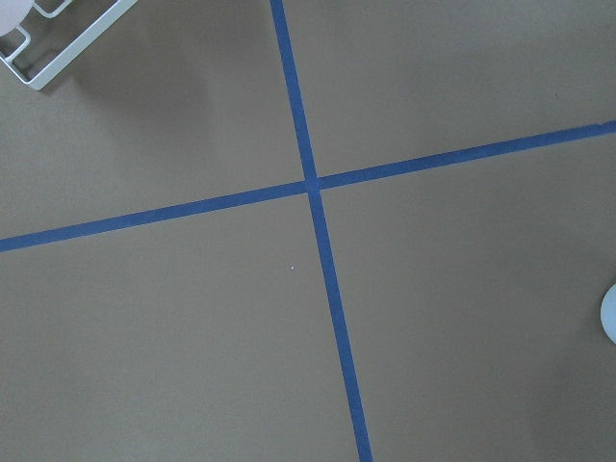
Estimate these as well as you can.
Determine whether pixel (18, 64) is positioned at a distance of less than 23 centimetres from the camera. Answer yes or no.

no

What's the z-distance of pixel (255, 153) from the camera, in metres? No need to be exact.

approximately 0.36 metres

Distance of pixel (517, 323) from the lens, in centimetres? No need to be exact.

approximately 35 centimetres

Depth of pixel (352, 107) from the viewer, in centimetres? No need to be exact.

approximately 36 centimetres

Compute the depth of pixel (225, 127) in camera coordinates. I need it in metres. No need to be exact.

approximately 0.36 metres

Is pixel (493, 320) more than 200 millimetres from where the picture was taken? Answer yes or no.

yes

